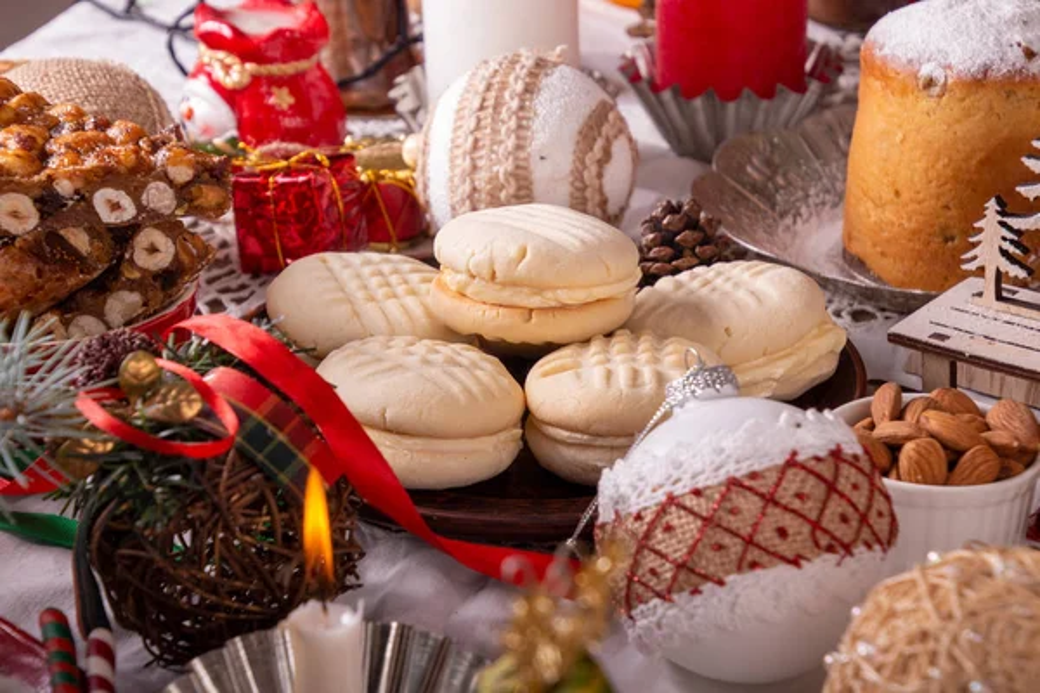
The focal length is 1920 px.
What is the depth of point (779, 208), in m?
0.794
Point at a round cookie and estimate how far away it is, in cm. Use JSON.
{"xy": [749, 323], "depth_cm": 61.8}
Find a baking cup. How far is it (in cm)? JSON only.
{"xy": [725, 115], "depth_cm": 86.4}
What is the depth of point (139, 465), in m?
0.488
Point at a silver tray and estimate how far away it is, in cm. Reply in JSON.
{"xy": [796, 203], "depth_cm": 80.3}
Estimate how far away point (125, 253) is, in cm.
63.1
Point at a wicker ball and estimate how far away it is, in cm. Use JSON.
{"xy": [215, 560], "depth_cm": 49.2}
